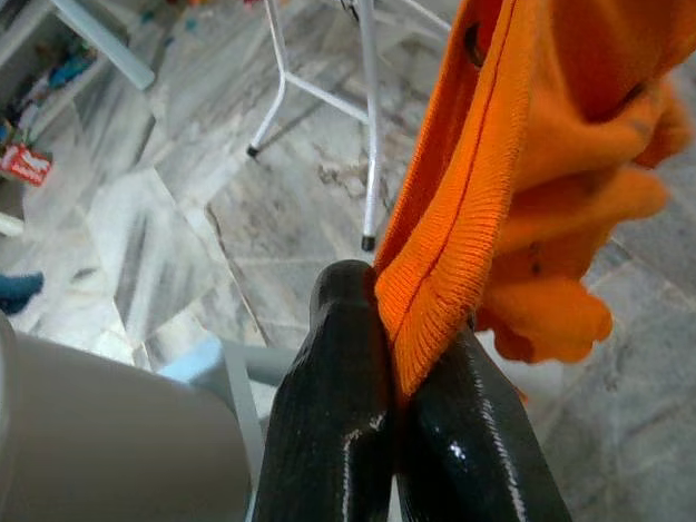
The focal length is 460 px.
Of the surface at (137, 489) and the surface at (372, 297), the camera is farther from the surface at (137, 489).
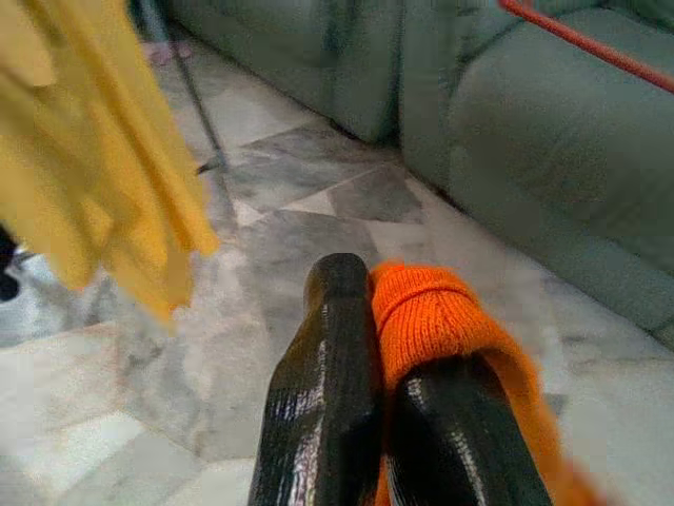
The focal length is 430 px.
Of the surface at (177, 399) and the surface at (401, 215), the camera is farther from the surface at (401, 215).
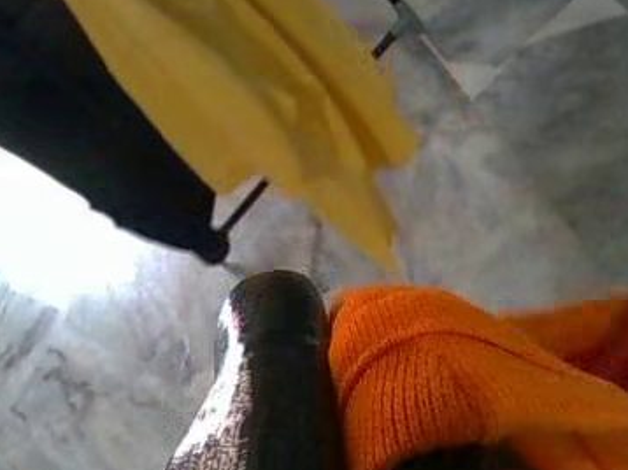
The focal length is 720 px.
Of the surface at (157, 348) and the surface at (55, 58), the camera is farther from the surface at (157, 348).
